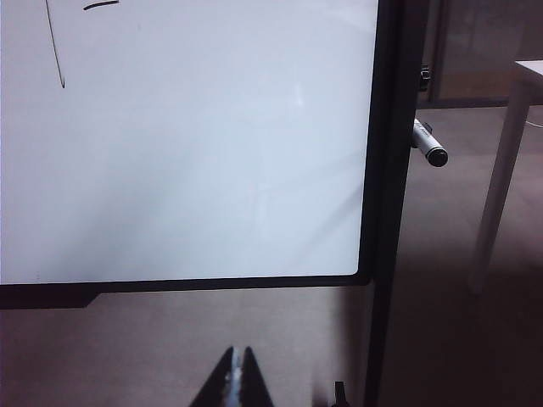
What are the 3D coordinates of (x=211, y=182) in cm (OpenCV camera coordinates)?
(-6.5, -2.0, 38.5)

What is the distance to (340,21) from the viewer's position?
316mm

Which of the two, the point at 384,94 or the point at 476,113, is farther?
the point at 476,113

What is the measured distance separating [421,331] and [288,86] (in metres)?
1.025

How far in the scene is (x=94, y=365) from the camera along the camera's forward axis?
1126mm

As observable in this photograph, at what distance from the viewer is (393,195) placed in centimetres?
37.4

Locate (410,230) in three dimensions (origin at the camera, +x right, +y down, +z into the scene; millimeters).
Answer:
(553, 115, 1596)

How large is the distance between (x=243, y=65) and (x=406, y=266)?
1.229 meters

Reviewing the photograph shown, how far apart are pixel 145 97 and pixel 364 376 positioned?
16.55 inches

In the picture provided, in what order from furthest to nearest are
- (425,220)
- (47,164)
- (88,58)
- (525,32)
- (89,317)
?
(525,32) > (425,220) > (89,317) > (47,164) > (88,58)

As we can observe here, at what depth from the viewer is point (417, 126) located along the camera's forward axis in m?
0.354

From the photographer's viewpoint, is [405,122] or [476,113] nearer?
[405,122]

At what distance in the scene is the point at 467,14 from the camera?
101.75 inches

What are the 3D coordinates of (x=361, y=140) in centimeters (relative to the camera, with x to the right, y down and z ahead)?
(8.0, -5.8, 36.3)

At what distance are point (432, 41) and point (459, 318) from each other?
2.178 meters

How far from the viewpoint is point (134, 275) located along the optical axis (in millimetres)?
439

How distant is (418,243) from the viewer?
4.958 feet

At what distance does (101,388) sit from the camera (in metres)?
1.058

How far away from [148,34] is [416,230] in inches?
57.62

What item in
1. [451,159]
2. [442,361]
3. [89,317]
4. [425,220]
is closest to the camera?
[442,361]

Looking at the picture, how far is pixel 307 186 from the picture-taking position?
1.266ft

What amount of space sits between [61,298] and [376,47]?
43.3 centimetres

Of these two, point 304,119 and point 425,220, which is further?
point 425,220
